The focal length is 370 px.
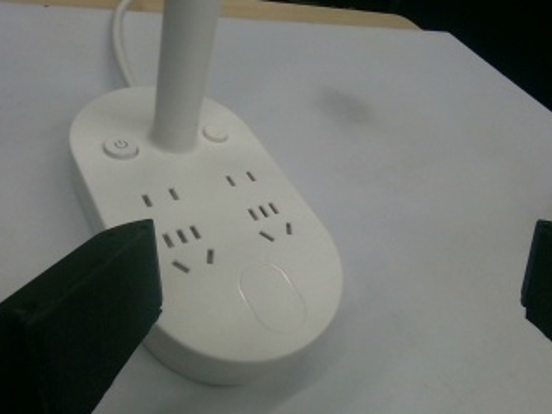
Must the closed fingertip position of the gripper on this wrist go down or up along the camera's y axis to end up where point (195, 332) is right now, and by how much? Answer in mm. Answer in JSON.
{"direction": "down", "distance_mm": 41}

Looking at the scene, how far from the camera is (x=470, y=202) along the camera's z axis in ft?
1.012

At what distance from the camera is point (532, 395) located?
201mm

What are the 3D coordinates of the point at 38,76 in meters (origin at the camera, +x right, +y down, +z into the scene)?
(-0.153, -0.085, 0.253)

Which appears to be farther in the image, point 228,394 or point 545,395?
point 545,395

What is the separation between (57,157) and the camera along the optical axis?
0.710ft

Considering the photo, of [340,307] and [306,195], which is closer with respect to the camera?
[340,307]

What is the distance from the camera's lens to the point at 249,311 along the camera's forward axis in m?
0.155

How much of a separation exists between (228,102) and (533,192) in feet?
1.016

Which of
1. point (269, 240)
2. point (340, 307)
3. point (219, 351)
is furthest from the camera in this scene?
point (340, 307)

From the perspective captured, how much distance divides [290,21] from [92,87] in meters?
0.261

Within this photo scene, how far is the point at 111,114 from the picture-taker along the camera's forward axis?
0.208 meters

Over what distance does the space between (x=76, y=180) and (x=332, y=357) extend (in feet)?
0.498

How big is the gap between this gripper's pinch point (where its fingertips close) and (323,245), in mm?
80

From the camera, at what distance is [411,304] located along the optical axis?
0.719 feet

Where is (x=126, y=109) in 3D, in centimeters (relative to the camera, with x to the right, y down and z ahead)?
(-8.2, -5.4, 21.4)

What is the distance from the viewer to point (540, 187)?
367 millimetres

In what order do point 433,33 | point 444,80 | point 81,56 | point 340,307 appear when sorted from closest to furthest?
point 340,307, point 81,56, point 444,80, point 433,33

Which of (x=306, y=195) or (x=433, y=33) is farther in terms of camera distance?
(x=433, y=33)

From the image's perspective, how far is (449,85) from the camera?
46.9cm

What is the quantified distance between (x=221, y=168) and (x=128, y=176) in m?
0.047

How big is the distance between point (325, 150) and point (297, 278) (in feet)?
0.480

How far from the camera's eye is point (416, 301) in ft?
0.728

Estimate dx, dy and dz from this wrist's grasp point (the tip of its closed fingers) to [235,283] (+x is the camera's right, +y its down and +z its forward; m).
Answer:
(-0.037, 0.026, 0.051)

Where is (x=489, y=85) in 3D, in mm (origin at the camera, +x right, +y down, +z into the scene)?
(312, -178, 521)

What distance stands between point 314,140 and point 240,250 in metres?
0.152

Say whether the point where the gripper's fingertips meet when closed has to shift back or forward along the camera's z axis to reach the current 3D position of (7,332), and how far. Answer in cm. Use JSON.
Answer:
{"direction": "back", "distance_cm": 5.6}
